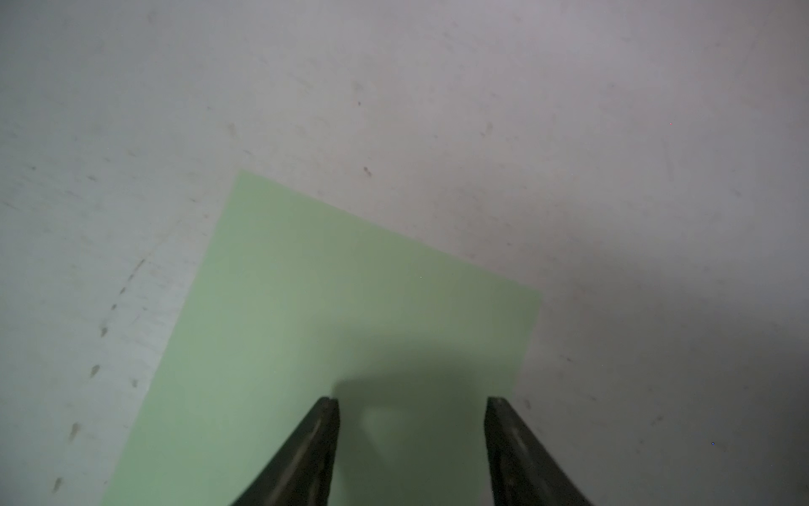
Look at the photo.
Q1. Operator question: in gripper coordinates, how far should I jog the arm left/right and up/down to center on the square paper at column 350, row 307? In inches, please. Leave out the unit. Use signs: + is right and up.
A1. (-0.8, 1.0)

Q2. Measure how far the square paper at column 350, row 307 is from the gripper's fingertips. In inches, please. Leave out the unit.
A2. 1.5

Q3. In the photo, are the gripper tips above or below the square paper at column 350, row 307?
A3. below

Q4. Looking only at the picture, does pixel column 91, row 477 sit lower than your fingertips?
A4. yes

